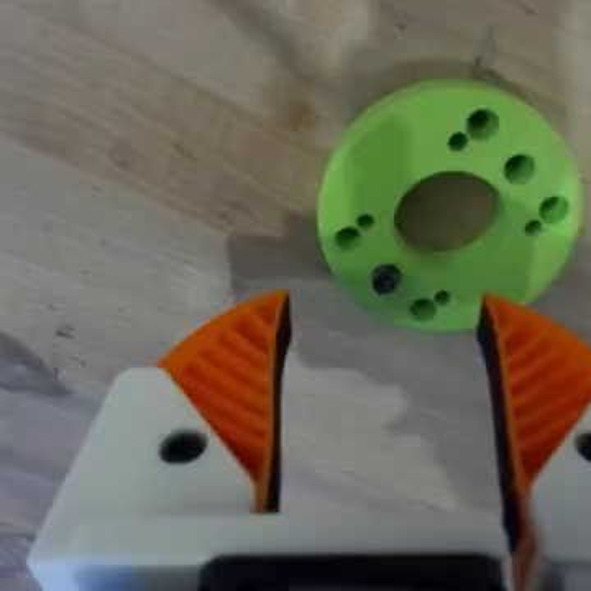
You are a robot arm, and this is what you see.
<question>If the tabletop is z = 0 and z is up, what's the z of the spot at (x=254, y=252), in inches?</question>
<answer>Its height is 0 inches.</answer>
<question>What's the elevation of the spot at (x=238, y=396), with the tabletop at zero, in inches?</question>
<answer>It's 5 inches up.</answer>
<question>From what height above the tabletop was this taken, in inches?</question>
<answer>The camera is at 8 inches.</answer>
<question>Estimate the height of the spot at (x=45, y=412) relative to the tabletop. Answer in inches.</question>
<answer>Its height is 0 inches.</answer>
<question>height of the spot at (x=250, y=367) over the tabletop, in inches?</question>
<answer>Its height is 4 inches.</answer>
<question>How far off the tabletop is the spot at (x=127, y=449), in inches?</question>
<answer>It's 5 inches up.</answer>
